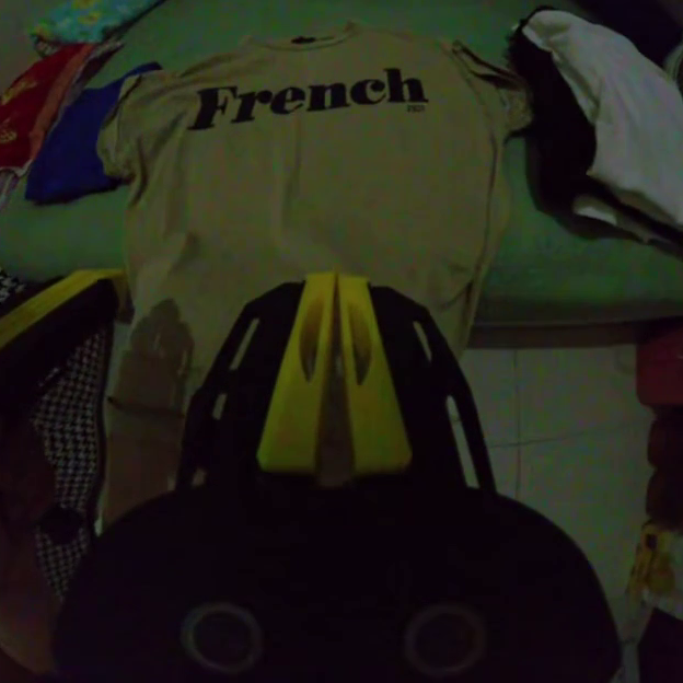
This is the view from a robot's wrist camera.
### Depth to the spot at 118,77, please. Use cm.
54.7

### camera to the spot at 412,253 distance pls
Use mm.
368

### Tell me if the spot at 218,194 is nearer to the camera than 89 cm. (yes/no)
yes

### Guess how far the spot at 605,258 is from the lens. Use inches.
14.1

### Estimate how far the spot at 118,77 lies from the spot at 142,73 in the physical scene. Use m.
0.300

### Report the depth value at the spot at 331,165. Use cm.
39.6

